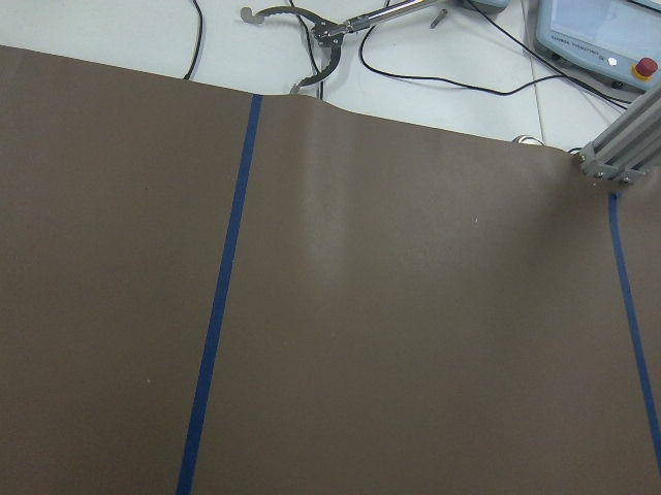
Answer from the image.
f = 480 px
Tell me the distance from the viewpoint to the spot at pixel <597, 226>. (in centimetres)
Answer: 51.3
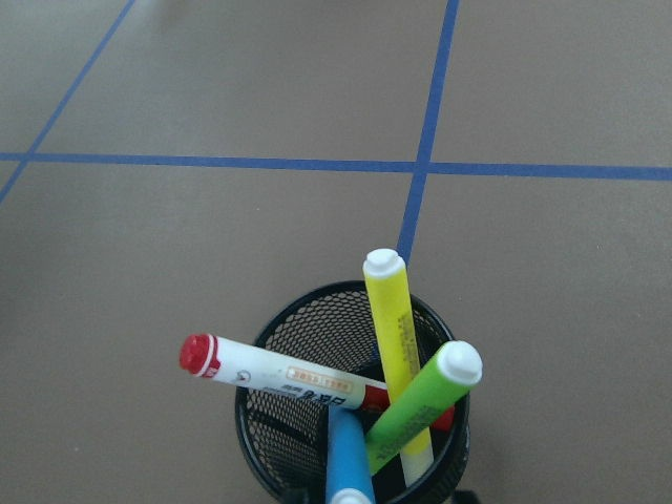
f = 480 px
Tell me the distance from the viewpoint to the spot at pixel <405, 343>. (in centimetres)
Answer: 18.8
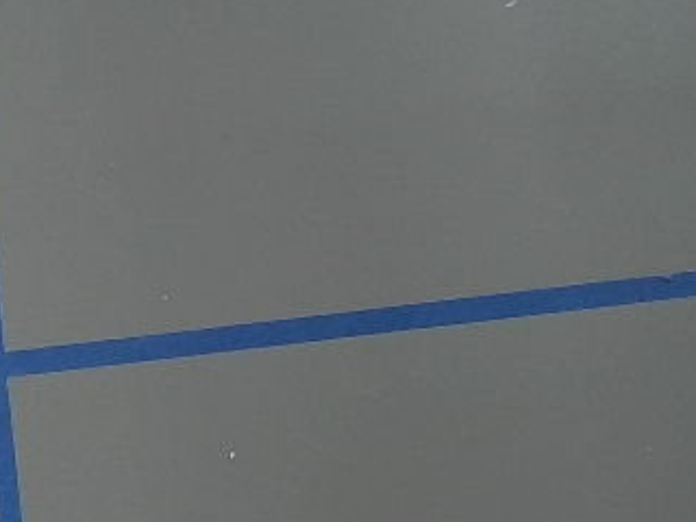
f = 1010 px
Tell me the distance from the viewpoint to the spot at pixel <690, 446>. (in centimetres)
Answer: 41.9
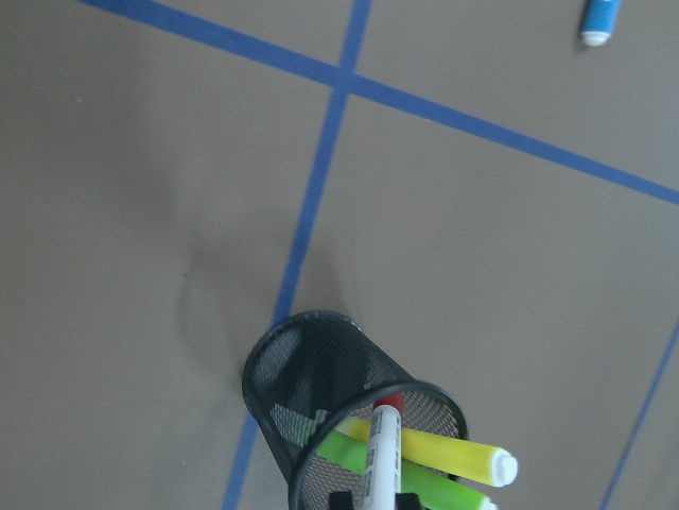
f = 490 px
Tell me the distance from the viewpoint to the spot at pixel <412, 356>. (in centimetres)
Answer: 33.4
